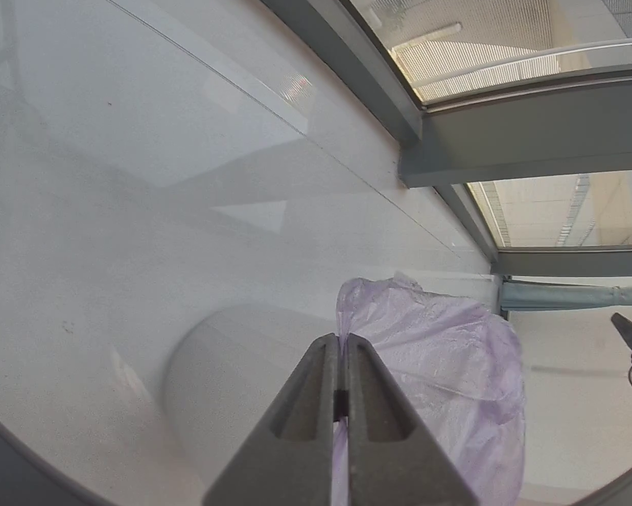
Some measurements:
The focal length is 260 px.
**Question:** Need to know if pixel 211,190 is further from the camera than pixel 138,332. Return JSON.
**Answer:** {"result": true}

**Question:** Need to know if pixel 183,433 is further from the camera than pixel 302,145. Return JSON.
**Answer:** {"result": false}

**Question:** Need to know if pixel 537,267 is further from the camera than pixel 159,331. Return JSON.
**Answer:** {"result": true}

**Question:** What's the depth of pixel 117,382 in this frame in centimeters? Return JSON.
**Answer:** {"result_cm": 19.8}

